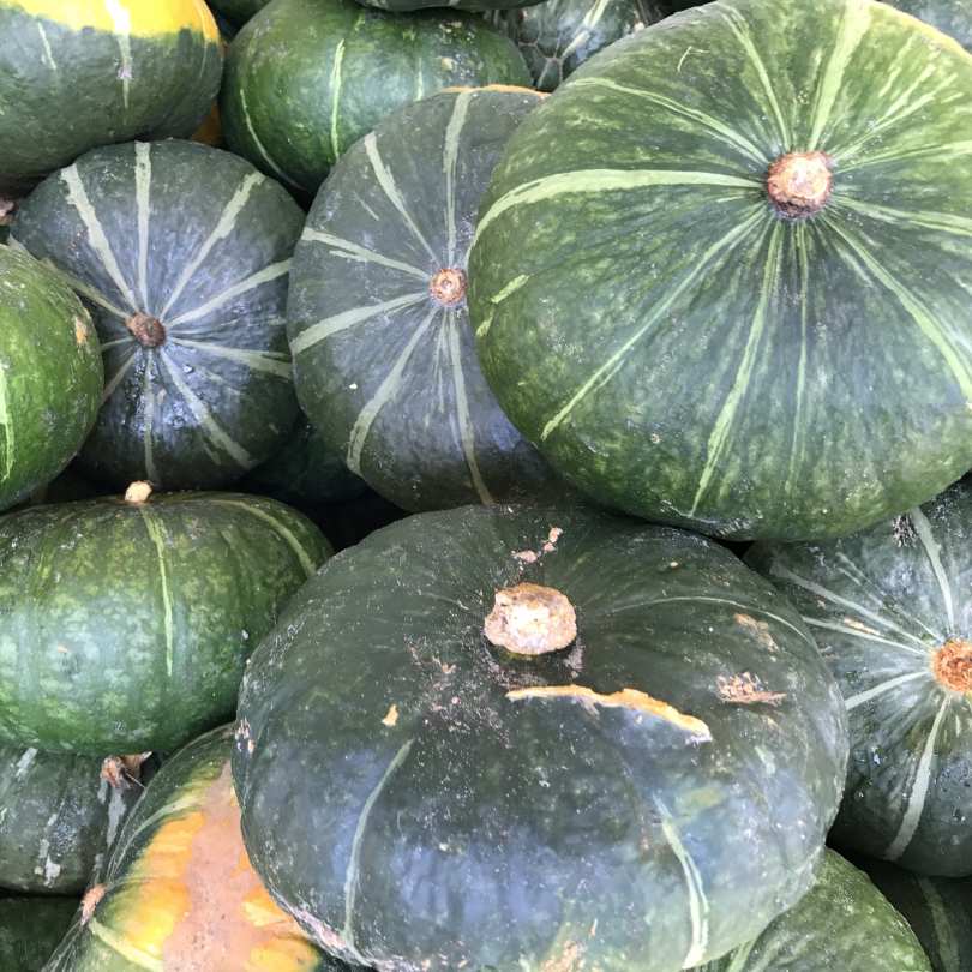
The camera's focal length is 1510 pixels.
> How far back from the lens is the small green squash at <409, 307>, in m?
About 0.621 metres from the camera.
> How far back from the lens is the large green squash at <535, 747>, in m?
About 0.481 metres from the camera.
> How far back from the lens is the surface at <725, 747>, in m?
About 0.482 metres from the camera.
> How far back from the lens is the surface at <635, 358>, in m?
About 0.500 metres from the camera.
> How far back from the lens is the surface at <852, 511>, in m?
About 0.519 metres from the camera.
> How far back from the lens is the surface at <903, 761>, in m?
About 0.589 metres from the camera.
